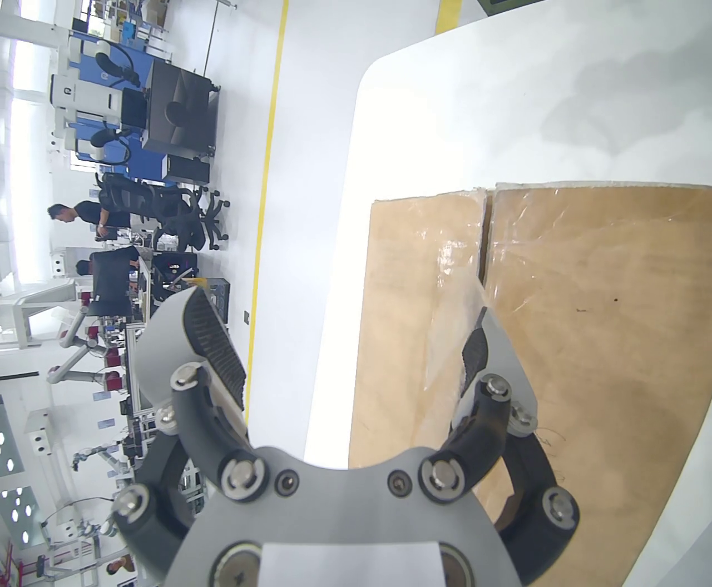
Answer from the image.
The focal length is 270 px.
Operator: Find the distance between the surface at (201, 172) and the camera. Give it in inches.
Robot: The depth is 121.3 inches.
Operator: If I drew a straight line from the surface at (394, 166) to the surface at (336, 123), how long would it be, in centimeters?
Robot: Around 125.9 centimeters.
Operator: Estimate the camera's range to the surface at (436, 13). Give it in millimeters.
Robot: Maybe 960 millimeters.
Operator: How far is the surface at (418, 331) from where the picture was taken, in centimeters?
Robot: That's 23.2 centimeters.
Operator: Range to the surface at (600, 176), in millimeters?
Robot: 255 millimeters from the camera.
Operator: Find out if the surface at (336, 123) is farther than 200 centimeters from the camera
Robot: no
